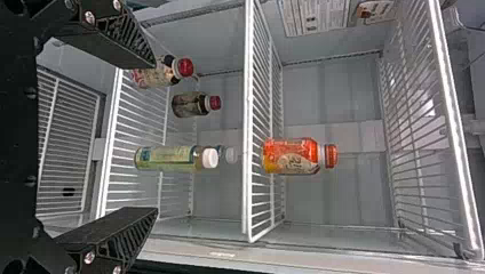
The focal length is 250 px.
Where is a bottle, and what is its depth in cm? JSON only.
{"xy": [293, 156], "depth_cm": 43.1}
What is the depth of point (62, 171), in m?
0.85
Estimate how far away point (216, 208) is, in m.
0.76
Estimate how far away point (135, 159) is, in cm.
57.6
